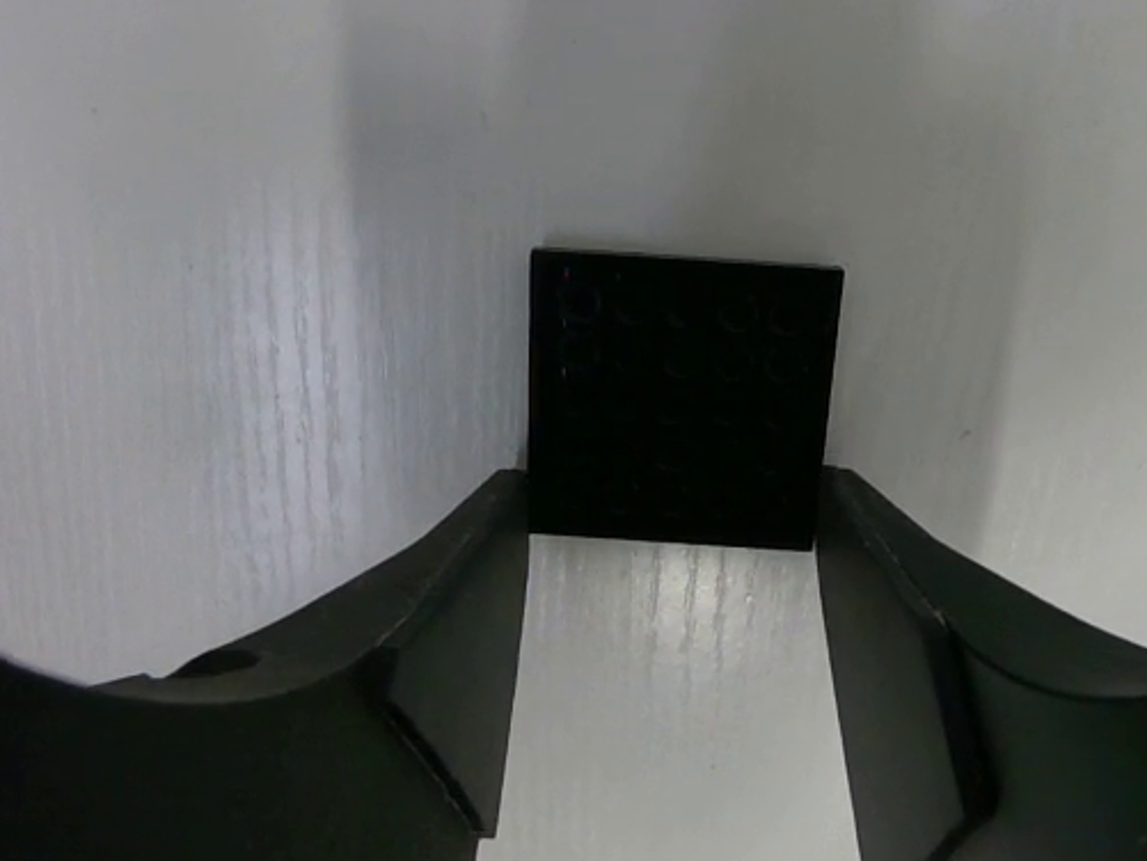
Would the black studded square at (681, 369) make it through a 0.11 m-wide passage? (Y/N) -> Y
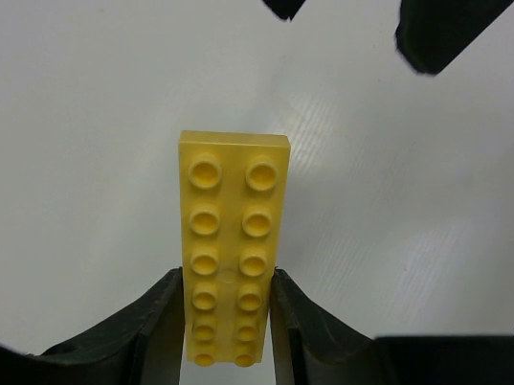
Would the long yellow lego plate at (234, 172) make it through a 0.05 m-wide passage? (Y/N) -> Y
